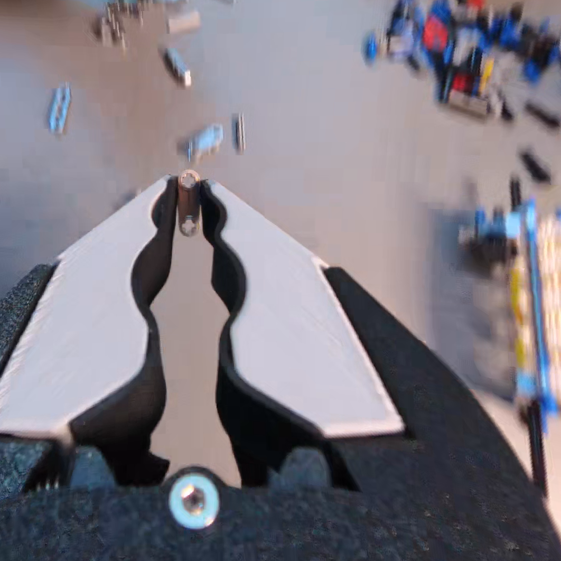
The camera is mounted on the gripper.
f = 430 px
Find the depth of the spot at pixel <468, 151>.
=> Approx. 27.9 centimeters.
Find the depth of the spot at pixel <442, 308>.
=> Approx. 23.7 centimeters.
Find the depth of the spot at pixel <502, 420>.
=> Approx. 22.4 centimeters.
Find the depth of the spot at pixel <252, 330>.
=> Approx. 8.3 centimeters.
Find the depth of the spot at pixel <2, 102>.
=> Approx. 21.7 centimeters.
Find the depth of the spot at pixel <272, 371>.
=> Approx. 7.6 centimeters.
